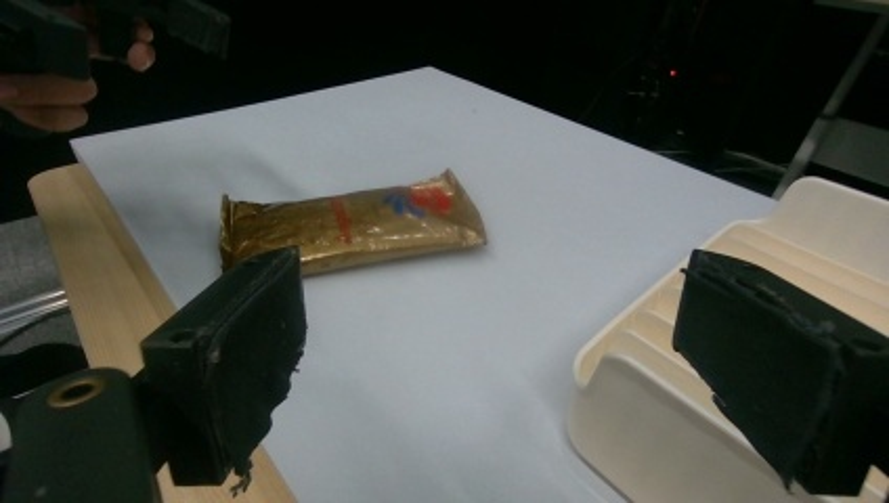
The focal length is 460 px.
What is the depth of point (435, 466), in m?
0.225
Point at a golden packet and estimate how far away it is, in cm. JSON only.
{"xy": [361, 227], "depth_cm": 34.2}
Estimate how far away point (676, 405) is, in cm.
16.1
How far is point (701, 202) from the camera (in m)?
0.446
